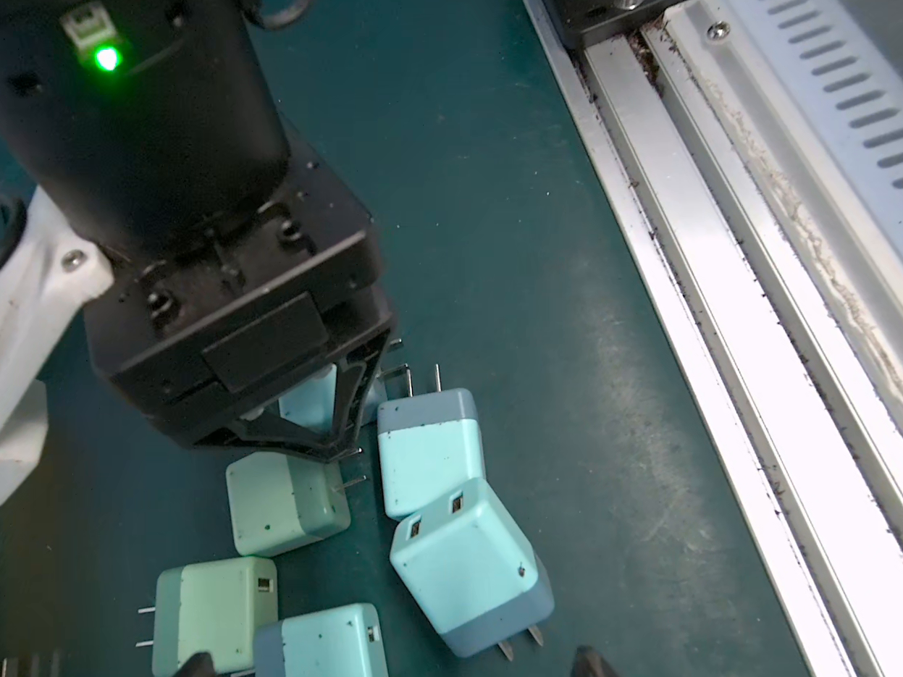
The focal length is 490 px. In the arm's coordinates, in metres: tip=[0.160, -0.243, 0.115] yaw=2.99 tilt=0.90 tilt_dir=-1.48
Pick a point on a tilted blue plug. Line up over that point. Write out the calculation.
Tilted blue plug: pixel (466, 562)
Going straight down, the gripper lands at: (459, 620)
Gap right in the image ≈ 0.005 m
Gap up in the image ≈ 0.016 m
Image right, in the arm's axes = (cos(yaw), sin(yaw)) = (cos(2.99), sin(2.99)) = (-0.989, 0.151)
Image up, in the arm's axes = (-sin(yaw), cos(yaw)) = (-0.151, -0.989)
Move = gap right × image right + gap up × image up = 0.005 × (-0.989, 0.151) + 0.016 × (-0.151, -0.989) = (-0.007, -0.015) m
New position = tip + move = (0.160, -0.243) + (-0.007, -0.015) = (0.153, -0.258) m
Distance to move = √((-0.007)² + (-0.015)²) = 0.017 m
Lined up to begin with (within 0.02 m)? 0.017 < 0.02, so yes
